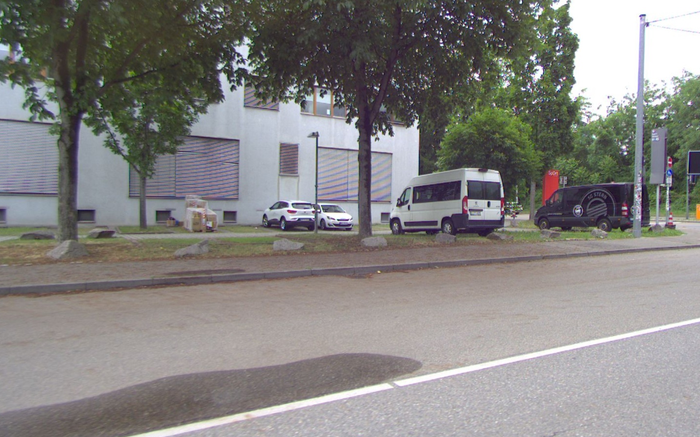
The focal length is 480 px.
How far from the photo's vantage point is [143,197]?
27.1m

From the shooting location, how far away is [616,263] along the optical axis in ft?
37.7

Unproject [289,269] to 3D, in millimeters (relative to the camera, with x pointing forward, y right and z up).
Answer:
(9998, -1217, -1005)

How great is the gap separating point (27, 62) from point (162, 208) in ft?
45.5

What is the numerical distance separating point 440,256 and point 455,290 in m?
3.92

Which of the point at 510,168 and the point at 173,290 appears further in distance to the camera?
the point at 510,168

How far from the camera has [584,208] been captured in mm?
22658

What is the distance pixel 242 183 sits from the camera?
2946 centimetres

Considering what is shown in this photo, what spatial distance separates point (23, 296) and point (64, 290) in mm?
564

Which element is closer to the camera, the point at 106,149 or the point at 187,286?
the point at 187,286

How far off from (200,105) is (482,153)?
552 inches

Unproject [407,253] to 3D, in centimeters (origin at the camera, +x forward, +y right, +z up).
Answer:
(1206, 145, -84)

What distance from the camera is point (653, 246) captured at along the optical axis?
50.8 ft

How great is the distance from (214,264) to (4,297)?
11.4 ft

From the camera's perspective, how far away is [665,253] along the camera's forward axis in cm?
1350

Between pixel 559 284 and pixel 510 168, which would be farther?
pixel 510 168

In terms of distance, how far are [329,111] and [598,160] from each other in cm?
3526

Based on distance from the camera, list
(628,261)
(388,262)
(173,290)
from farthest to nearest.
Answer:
(628,261), (388,262), (173,290)

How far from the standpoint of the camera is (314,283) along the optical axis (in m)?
8.57

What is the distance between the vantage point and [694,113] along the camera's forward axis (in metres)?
42.6

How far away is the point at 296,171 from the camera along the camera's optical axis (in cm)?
3100

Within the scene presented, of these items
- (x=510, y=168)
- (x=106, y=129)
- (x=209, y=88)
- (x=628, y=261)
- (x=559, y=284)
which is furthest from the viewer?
(x=106, y=129)

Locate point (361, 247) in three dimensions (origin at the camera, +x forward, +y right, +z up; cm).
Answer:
(1307, 32, -76)
